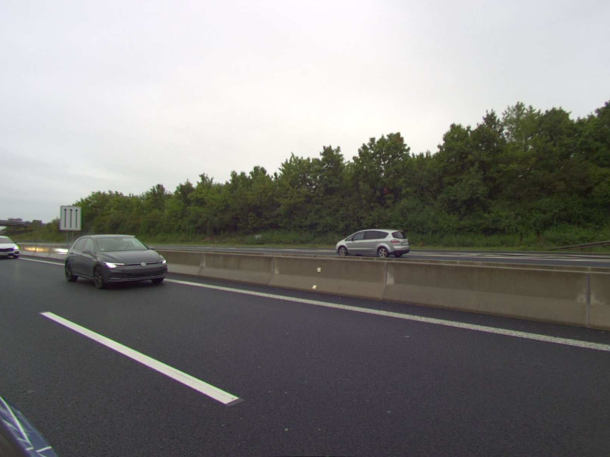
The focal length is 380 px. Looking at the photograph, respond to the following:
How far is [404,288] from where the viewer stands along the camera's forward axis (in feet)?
25.1

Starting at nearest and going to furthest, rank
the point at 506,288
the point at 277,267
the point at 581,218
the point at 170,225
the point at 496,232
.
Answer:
the point at 506,288 < the point at 277,267 < the point at 581,218 < the point at 496,232 < the point at 170,225

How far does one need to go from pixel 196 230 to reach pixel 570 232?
48317 millimetres

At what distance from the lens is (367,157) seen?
43327 mm

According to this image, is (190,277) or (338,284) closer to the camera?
(338,284)

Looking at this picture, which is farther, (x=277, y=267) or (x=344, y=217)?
(x=344, y=217)

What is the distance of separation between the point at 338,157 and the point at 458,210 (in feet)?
57.1

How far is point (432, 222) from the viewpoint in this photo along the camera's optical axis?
120 ft

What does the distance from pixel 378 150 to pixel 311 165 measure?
441 inches

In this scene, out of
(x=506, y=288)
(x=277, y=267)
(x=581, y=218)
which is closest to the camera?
(x=506, y=288)

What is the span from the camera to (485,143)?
124 feet

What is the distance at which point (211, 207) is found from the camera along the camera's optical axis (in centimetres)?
6013

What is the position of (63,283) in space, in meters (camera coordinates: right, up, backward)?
(-7.58, -1.69, -12.17)

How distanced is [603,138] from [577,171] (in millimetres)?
3741

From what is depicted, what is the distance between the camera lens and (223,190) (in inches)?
2369

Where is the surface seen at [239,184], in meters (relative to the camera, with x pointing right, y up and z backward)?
(-9.88, 6.44, -57.79)

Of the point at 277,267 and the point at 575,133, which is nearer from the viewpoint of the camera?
the point at 277,267

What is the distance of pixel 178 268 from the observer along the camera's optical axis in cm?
1363

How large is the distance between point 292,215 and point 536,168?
89.4ft

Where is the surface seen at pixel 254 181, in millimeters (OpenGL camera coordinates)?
(-7890, 7123, -59218)

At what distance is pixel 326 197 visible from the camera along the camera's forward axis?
4606cm

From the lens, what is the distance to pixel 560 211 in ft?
100

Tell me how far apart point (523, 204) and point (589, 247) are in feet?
28.7
